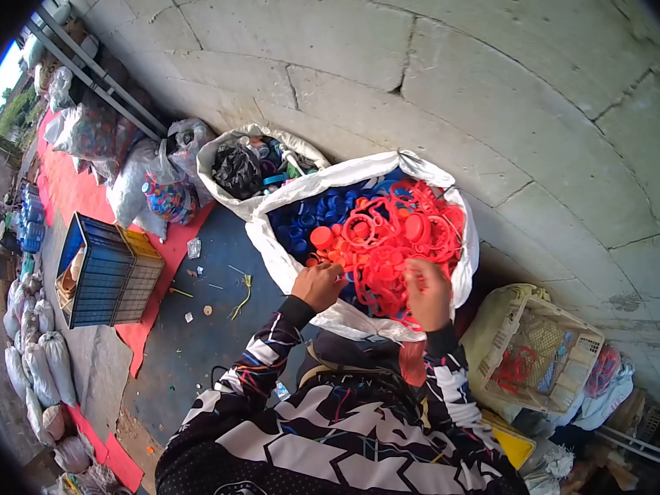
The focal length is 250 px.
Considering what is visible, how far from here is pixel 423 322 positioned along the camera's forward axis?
14.72 inches

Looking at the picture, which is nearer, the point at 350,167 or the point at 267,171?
the point at 350,167

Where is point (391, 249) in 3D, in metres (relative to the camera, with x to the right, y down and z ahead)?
(0.137, 0.004, 0.551)

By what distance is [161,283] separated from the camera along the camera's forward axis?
5.079 feet

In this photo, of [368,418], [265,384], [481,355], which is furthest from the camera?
[481,355]

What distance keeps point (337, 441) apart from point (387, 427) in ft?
0.33

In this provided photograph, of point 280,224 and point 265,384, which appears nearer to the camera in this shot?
point 265,384

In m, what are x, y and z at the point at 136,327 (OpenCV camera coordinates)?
(-1.565, 0.634, 1.513)

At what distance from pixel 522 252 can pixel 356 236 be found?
56.0 cm

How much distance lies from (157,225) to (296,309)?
5.222ft

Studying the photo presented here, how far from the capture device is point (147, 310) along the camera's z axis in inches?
60.27

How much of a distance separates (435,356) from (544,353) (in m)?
0.78

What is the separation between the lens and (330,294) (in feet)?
1.46

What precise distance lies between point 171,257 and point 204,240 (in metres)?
0.32

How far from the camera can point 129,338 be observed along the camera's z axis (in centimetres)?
152.2

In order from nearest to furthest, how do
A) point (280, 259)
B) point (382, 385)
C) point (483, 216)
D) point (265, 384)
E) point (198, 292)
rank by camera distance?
1. point (265, 384)
2. point (382, 385)
3. point (280, 259)
4. point (483, 216)
5. point (198, 292)

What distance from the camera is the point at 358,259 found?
59.0cm

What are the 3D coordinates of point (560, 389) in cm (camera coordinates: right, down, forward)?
(91.5, 57.6, 56.5)

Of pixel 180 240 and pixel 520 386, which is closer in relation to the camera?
pixel 520 386

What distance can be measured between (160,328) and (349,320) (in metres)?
1.74

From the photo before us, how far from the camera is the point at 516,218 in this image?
528 mm

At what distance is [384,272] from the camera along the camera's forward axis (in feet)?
1.80

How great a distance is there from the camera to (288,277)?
1.830ft
